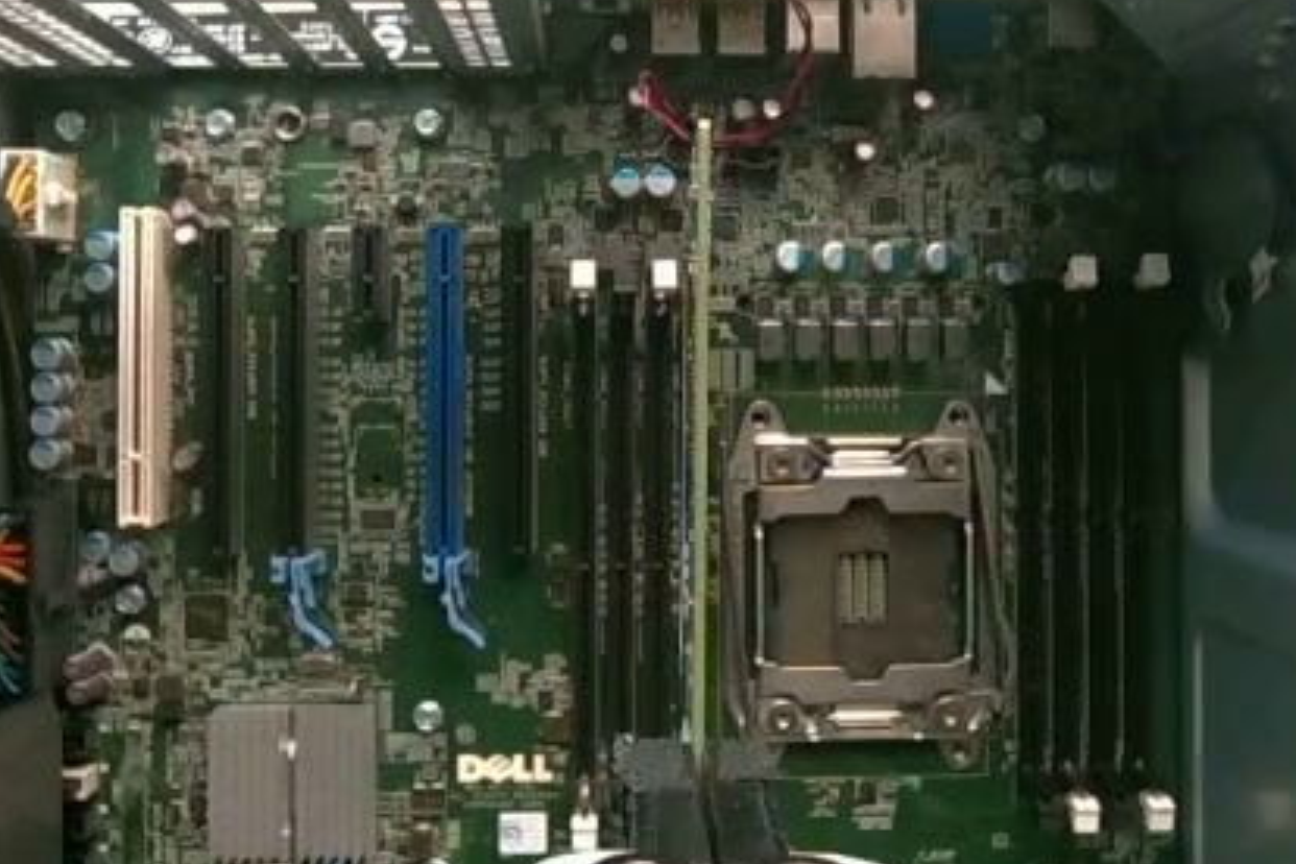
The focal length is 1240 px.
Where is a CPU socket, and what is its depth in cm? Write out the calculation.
Pixel: (849, 536)
Opposite edges: (857, 437), (863, 741)
Apparent size = √((863 − 857)² + (741 − 437)²) = 304 px
True size ≈ 8.4 cm
Depth = focal length × true size ÷ apparent size = 1240 × 8.4 ÷ 304 = 34.3 cm
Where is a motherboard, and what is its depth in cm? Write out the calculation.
Pixel: (508, 427)
Opposite edges: (82, 517), (1173, 458)
Apparent size = √((1173 − 82)² + (517 − 458)²) = 1093 px
True size ≈ 30.8 cm
Depth = focal length × true size ÷ apparent size = 1240 × 30.8 ÷ 1093 = 34.9 cm
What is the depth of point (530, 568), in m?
0.35
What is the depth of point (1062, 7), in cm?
33.1
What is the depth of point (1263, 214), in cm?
30.6
